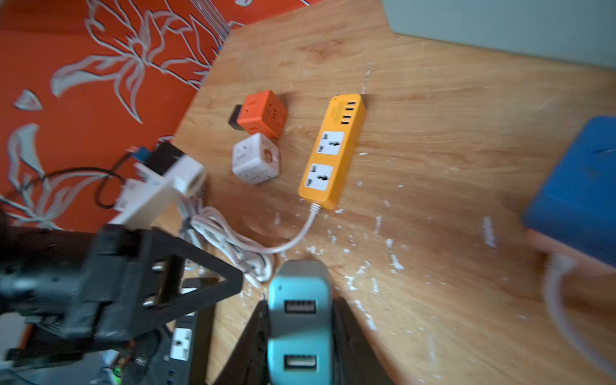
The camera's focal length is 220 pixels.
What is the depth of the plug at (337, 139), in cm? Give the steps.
Physical size ≈ 16.1 cm
Opposite edges: (316, 202), (353, 94)
Size in the image = √((353 - 316)² + (202 - 94)²) = 114 px
Depth = focal length × physical size / size in the image = 220 × 16.1 / 114 = 31.1 cm
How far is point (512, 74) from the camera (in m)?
0.249
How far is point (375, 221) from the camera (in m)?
0.263
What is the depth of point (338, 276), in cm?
26.1
